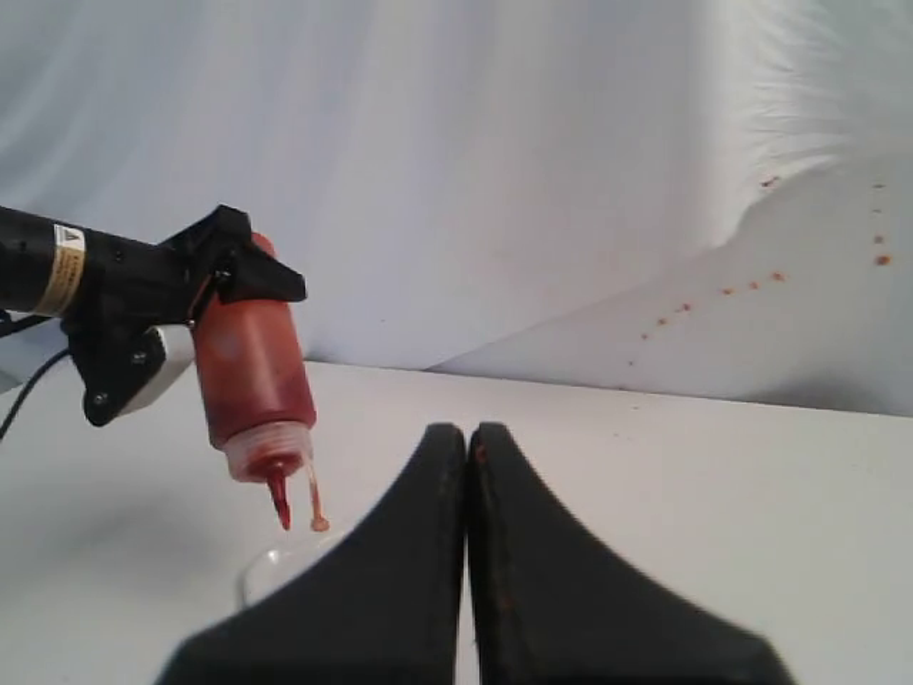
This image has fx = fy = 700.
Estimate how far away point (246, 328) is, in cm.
46.3
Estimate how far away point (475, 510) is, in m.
0.098
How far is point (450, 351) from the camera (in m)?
0.798
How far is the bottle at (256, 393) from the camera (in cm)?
47.2
